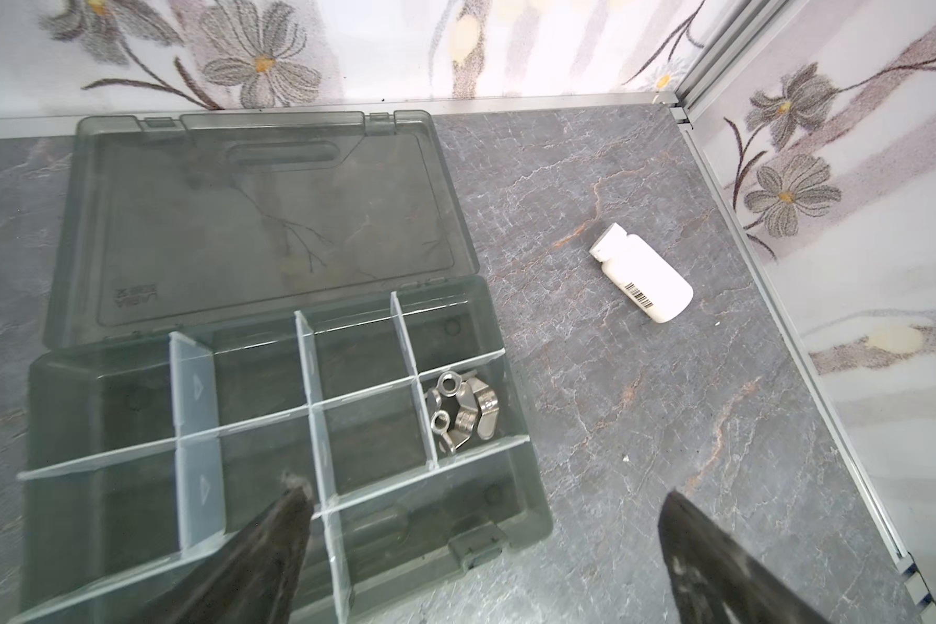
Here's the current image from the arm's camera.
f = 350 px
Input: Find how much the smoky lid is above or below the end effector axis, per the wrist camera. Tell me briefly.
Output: Just 1.6cm up.
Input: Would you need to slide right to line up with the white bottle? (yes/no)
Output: yes
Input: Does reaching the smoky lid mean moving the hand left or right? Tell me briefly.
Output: From what I can see, left.
